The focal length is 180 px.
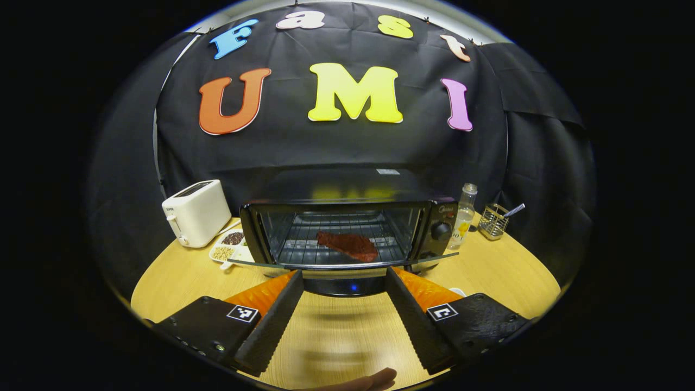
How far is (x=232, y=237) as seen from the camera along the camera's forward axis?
1.331 feet

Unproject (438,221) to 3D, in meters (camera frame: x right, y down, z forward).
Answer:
(0.143, 0.040, 0.239)

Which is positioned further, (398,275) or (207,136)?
(207,136)

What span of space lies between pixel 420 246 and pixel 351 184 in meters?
0.172

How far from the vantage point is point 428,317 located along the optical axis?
61 millimetres

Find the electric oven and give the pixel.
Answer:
(347,228)

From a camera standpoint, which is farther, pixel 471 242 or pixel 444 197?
pixel 471 242

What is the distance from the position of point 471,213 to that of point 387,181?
9.29 inches

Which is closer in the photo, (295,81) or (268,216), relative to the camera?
(268,216)

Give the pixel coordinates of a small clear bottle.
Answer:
(465, 216)

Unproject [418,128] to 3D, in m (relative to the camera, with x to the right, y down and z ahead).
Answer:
(0.295, -0.321, 0.602)

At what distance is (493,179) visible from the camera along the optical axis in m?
0.744

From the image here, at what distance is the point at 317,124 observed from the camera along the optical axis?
554 mm

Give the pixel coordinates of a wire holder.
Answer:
[493,221]

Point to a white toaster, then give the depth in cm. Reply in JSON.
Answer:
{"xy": [196, 212], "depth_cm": 33.0}

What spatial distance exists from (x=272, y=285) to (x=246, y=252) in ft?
1.027

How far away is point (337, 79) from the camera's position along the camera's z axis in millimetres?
503

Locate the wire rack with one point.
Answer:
[304, 247]

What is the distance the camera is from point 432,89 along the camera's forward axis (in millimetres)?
549

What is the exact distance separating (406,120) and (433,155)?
200 mm

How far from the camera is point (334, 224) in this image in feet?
1.413

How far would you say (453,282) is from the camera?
0.276 metres
